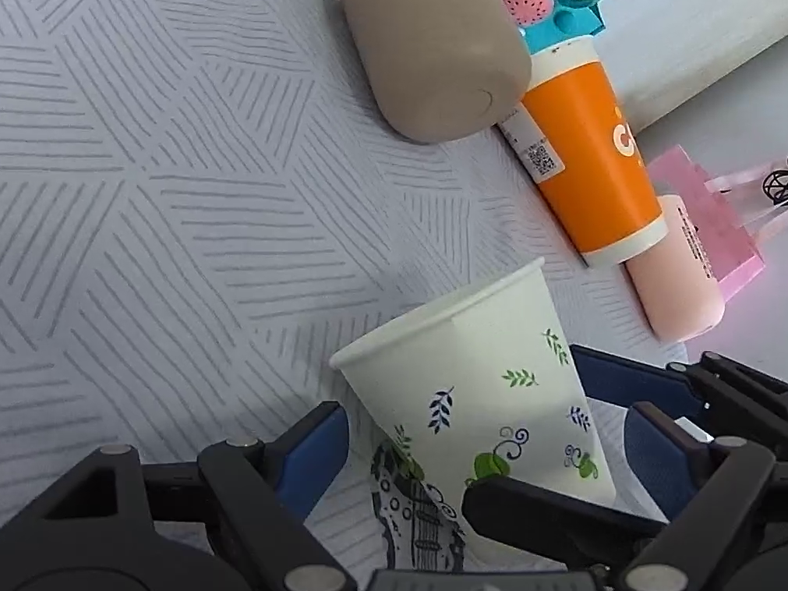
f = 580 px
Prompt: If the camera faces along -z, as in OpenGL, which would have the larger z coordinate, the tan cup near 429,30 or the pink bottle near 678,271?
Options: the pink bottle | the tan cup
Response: the tan cup

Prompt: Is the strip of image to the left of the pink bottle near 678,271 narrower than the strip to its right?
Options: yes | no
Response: no

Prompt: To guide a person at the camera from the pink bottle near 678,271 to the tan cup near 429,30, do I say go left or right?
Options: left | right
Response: left

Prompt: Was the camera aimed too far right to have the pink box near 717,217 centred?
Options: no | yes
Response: no

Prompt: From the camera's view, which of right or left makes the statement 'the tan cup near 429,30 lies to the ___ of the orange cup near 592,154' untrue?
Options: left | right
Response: right

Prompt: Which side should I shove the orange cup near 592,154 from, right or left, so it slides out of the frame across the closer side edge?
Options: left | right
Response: left

